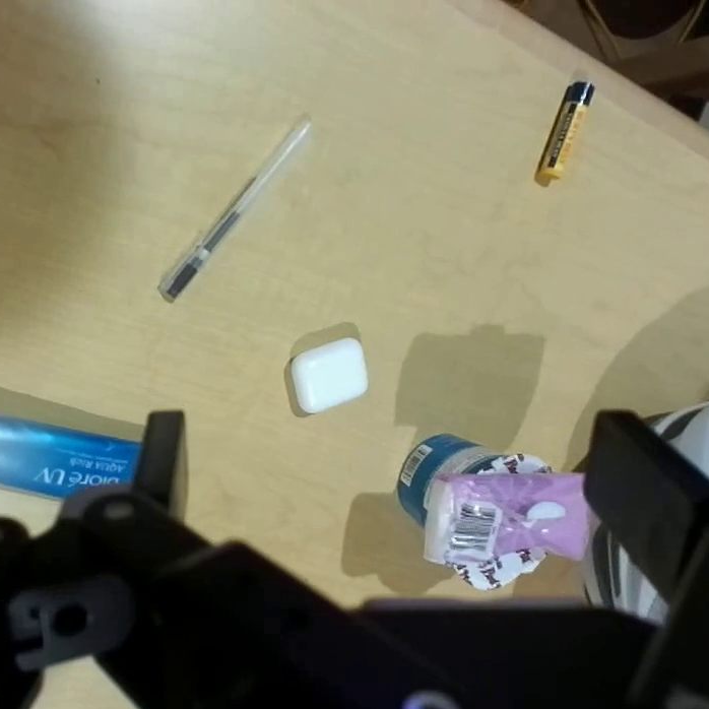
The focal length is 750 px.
From which side of the photo should a sideways-moving cover start so that the blue tube stays visible longer than the purple packet located at column 512, row 516, right or left? right
Suppose you trimmed away the left half of the picture. Would most of the blue tube remain? no
Dragging the yellow-and-black cylinder located at column 563, row 135 to the right in the image: toward the centre or away from the centre? away from the centre
